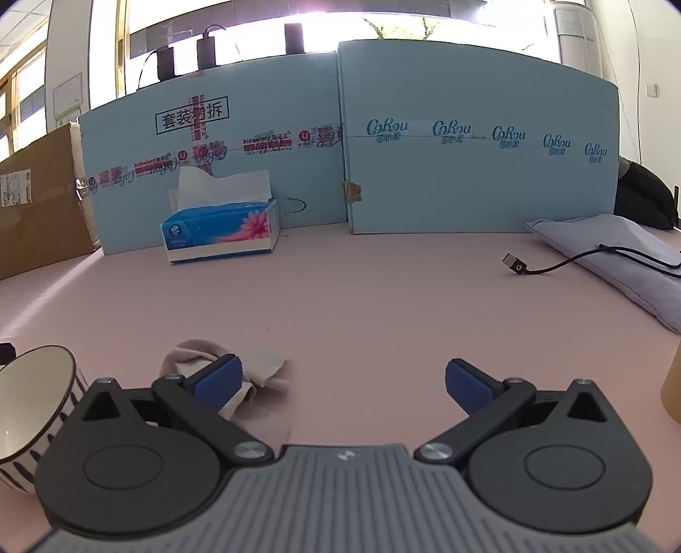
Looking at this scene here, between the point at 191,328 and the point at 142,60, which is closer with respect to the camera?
the point at 191,328

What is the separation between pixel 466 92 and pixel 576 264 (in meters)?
0.28

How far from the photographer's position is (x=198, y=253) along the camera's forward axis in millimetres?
405

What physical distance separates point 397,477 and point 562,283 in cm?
34.8

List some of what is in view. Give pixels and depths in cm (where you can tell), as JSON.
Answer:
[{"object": "lilac padded fabric pouch", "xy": [602, 230], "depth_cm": 33.4}, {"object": "plug", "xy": [514, 262], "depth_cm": 31.7}, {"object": "crumpled beige cloth", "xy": [256, 366]}]

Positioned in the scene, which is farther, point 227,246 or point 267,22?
point 267,22

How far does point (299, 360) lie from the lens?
23.1 centimetres

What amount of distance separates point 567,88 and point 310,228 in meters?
0.49

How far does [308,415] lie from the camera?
0.18 m

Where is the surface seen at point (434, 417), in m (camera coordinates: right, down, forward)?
(0.056, 0.083, 0.174)

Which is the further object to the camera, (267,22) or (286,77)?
(267,22)

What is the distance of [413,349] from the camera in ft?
0.76

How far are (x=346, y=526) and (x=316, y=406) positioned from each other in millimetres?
158

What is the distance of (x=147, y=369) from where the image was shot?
0.22 meters

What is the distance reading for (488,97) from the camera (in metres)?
0.35

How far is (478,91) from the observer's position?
34.9cm

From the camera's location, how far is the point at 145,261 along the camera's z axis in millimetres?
439

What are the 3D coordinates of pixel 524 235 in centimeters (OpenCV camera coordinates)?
(28.2, -7.1, 42.9)
